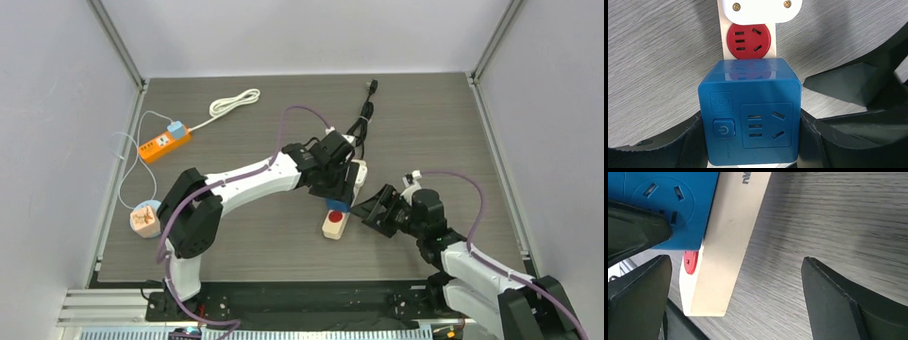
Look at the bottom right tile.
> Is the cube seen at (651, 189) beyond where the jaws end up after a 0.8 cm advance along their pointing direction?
Yes
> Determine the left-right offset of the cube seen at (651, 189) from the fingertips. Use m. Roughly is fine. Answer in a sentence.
The lateral offset of the cube seen at (651, 189) from the gripper fingertips is 0.04 m left.
